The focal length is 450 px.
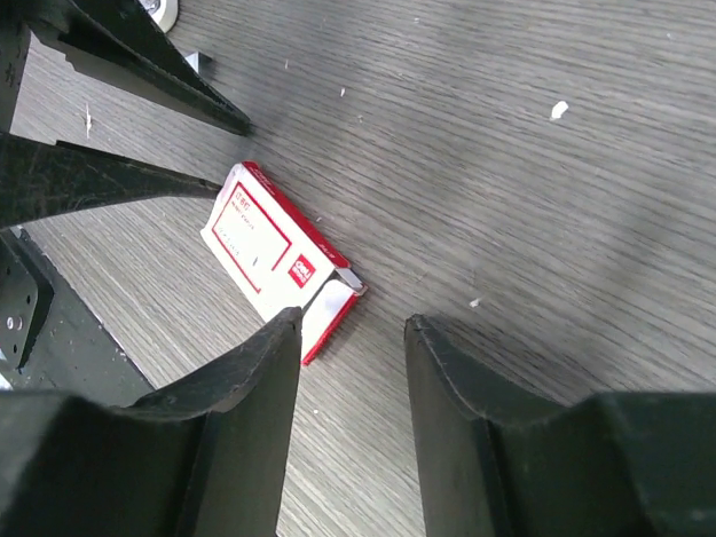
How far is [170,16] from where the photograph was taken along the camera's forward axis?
0.228 metres

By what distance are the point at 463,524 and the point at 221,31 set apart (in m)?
0.225

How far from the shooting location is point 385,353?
159mm

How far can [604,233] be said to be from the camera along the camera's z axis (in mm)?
122

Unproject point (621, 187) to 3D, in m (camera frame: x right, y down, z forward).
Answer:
(0.071, -0.022, 0.120)

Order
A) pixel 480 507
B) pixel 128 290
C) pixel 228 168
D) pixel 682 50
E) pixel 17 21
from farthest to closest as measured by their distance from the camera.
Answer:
pixel 128 290 → pixel 228 168 → pixel 17 21 → pixel 682 50 → pixel 480 507

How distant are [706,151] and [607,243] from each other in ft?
0.102

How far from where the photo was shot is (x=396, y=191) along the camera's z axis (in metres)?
0.158

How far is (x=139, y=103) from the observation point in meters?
0.249

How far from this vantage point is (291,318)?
137 mm

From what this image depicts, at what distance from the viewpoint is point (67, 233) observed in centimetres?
29.2

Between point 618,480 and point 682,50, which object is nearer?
point 618,480

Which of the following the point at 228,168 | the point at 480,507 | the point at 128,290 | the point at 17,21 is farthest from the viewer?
the point at 128,290

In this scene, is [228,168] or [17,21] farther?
[228,168]

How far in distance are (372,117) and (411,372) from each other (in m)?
0.094

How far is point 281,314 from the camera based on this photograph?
0.144m

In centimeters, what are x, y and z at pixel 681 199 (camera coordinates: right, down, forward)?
(8.2, -1.7, 11.2)

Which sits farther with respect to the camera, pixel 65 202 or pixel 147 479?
pixel 65 202

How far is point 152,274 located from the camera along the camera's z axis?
237 mm

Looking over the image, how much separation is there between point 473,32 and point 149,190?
119mm

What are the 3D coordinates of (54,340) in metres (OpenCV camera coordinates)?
(-0.202, 0.048, 0.296)

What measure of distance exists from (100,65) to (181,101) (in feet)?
0.089

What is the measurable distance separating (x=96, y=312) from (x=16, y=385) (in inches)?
4.82
